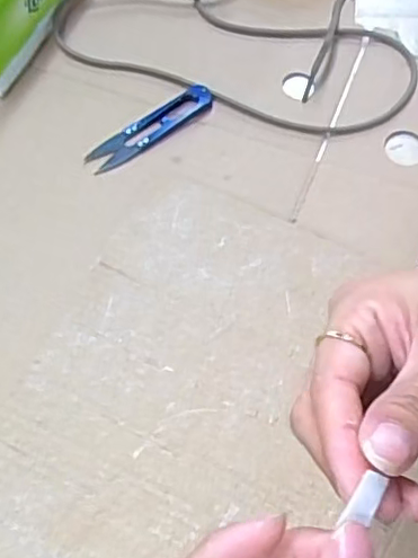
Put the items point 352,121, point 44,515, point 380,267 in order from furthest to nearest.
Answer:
point 352,121
point 380,267
point 44,515

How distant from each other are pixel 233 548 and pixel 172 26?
1.460ft

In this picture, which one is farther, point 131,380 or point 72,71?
point 72,71

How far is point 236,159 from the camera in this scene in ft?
1.560

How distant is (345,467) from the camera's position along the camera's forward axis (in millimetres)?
195

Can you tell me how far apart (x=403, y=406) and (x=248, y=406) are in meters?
0.192

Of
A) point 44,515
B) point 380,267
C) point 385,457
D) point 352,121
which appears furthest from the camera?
point 352,121

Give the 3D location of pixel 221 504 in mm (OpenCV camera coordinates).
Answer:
(8, 126, 367)

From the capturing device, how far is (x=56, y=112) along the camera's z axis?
0.503m

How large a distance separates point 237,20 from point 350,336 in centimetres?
37.4

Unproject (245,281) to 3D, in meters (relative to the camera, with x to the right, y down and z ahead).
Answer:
(0.024, 0.002, 0.426)

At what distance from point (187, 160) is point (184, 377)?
0.519 ft

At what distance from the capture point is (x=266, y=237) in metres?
0.442

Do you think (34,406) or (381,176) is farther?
(381,176)

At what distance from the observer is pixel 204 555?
175mm

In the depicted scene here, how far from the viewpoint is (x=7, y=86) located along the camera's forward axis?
0.501 meters

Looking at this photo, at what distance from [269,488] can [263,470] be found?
0.035ft

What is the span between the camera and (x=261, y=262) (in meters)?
0.432

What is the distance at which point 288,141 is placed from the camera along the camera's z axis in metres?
0.484

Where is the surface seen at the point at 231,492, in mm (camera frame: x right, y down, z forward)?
(14, 120, 369)

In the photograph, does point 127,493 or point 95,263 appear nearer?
point 127,493

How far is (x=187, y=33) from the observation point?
0.526 metres

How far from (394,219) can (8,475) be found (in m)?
0.291
